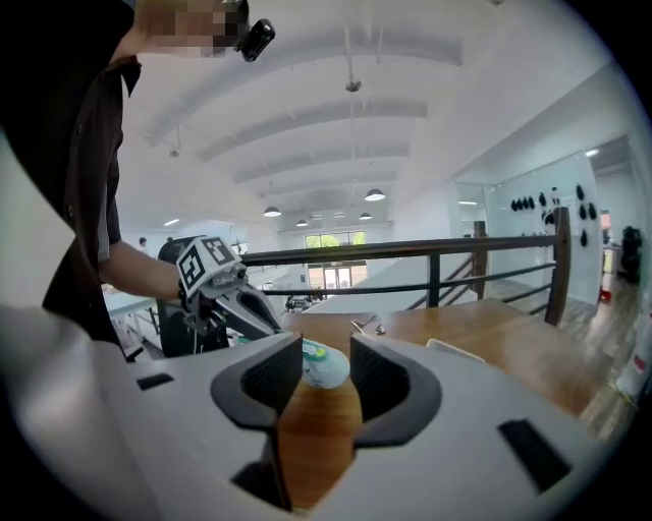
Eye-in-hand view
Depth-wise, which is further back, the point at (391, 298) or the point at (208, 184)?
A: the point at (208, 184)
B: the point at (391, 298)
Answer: A
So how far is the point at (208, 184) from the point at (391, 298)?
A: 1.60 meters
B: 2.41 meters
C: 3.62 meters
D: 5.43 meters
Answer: D
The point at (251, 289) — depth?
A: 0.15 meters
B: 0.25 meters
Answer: B
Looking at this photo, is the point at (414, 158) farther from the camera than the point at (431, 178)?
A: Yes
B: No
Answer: A
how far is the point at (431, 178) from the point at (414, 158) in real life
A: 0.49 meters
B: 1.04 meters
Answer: B
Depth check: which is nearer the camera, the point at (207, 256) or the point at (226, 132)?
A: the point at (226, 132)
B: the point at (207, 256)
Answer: B
